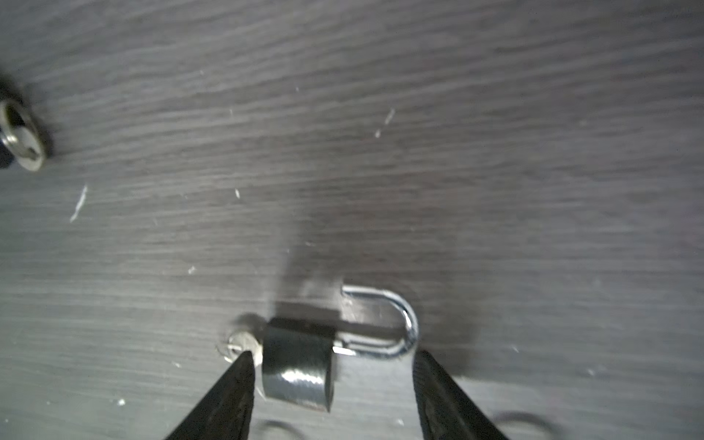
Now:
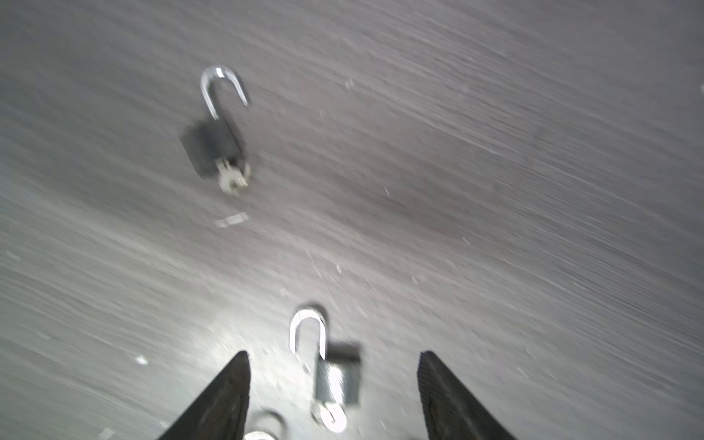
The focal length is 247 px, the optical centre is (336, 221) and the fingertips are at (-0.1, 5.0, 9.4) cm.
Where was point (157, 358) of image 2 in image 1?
[129, 395]
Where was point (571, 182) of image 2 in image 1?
out of view
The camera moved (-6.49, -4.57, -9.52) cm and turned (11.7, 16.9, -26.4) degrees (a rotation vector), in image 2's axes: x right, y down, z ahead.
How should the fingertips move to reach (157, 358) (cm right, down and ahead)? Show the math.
Match in image 1: (129, 395)
Lens distortion: small
Corrected for the turn = (129, 395) rotated by (-11.7, -16.9, 26.4) degrees = (-249, 378)
Parallax in x = -249 - 157 = -406 px
Pixels from centre = -249 - 336 = -585 px
Depth = (focal length * move right - pixels from centre * move ahead) / parallax = (247 * (-6.49) - (-585) * (-9.52)) / (-406) = (-1603.03 - 5569.2) / (-406) = -7172.23 / (-406) = 17.7 cm
Right of the camera ~ -12.8 cm
Down from the camera ~ 9.2 cm
From the fingertips = (right, down, depth) - fingertips = (-12.8, 9.2, 17.7) - (-0.1, 5.0, 9.4) = (-12.7, 4.2, 8.3) cm
If I closed now, would that point be between the fingertips? no
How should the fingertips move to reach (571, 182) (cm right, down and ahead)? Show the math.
Match in image 1: out of view, so can't triangulate
Depth by eye ~ 18.0 cm
Right of the camera ~ 17.2 cm
Down from the camera ~ -2.7 cm
From the fingertips = (right, down, depth) - fingertips = (17.2, -2.7, 18.0) - (-0.1, 5.0, 9.4) = (17.3, -7.7, 8.6) cm
If I closed now, would that point be between the fingertips? no
